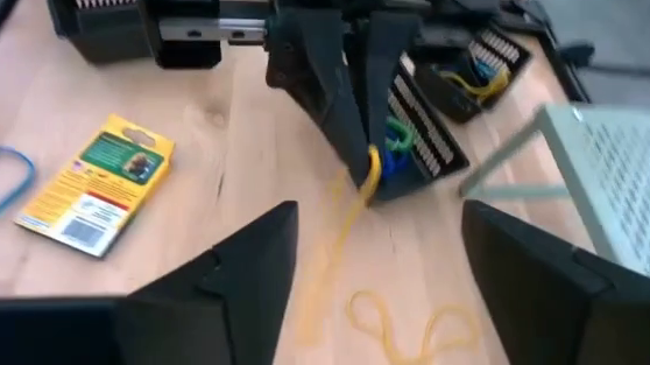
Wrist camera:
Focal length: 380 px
(1) how big is the yellow crayon box near x=79, y=212 lengthwise
Report lengths in mm.
Solution: Approximately 113 mm.
